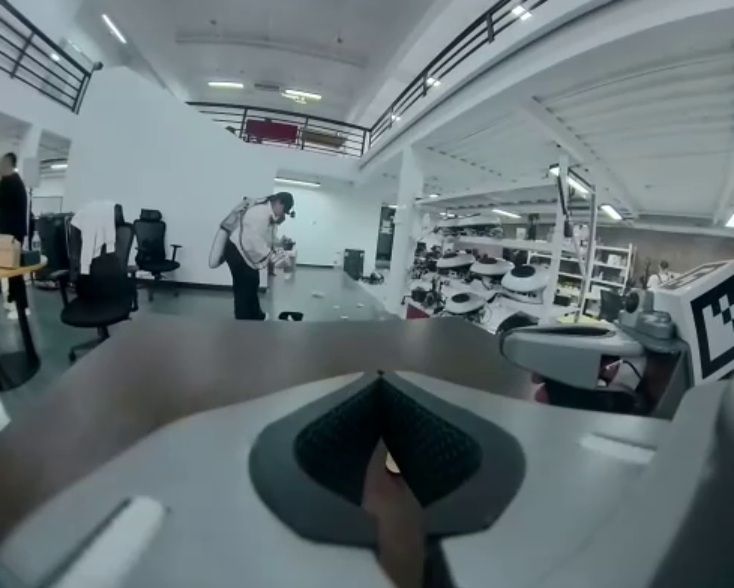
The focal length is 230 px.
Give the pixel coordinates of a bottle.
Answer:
[392, 461]

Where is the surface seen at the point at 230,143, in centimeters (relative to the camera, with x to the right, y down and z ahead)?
(-207.2, -216.8, 265.5)

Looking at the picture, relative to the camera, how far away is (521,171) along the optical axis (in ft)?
10.403

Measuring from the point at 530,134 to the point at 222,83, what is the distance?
319.45 inches

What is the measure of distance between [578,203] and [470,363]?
1.691 metres

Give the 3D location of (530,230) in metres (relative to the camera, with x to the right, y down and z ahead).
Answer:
(1.100, -0.405, 1.273)

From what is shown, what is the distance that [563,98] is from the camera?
1182mm

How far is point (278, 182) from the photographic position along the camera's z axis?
501.1 cm

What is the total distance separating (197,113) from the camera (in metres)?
2.292

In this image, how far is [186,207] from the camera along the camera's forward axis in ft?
8.786

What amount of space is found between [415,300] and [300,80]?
746.3 cm

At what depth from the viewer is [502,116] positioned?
1.786 m

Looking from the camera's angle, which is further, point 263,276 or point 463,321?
point 263,276

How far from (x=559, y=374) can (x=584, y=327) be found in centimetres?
7.7

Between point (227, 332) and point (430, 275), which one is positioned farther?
point (430, 275)

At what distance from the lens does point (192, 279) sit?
297.8 centimetres

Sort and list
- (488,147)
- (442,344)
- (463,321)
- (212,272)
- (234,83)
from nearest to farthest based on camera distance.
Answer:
(442,344) < (463,321) < (488,147) < (212,272) < (234,83)

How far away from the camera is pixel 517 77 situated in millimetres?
997
